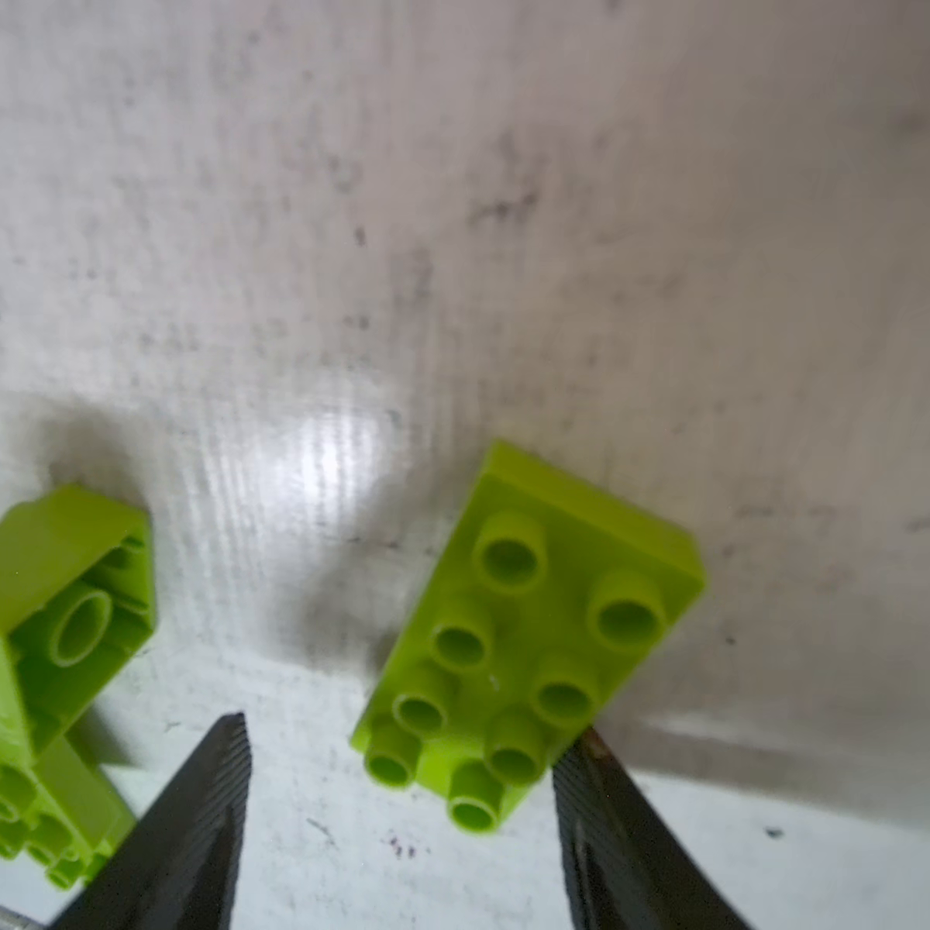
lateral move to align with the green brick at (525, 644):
1.8 centimeters right
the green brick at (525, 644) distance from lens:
7.9 centimeters
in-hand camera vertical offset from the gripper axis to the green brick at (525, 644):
2.9 centimeters up
